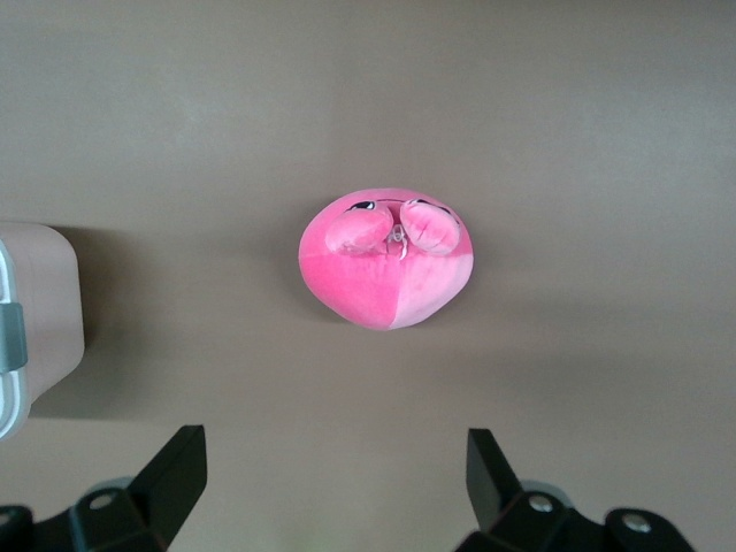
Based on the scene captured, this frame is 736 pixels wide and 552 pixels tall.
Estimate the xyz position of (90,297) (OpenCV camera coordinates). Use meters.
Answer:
(-0.357, 0.025, 0.561)

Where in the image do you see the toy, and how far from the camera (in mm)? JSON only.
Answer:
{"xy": [386, 259], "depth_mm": 392}

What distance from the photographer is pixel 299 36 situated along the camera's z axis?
0.500m

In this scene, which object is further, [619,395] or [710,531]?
[710,531]

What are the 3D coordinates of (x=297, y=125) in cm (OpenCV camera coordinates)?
(-8.6, -17.8, 51.9)

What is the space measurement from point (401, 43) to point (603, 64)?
0.231m

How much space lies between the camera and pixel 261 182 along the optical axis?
53.2cm

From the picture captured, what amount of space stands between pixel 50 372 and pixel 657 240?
725 millimetres

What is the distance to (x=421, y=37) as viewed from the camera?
0.499m

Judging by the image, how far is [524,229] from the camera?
540 mm

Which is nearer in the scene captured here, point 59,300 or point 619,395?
point 59,300

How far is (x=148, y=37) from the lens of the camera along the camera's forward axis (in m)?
0.502

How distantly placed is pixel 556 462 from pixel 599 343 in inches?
6.93

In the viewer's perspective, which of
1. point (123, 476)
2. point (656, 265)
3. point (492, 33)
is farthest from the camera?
point (123, 476)

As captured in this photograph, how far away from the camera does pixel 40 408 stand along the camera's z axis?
0.591 meters

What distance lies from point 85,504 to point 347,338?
465mm

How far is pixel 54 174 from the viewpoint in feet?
1.744

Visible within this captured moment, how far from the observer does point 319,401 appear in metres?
0.587
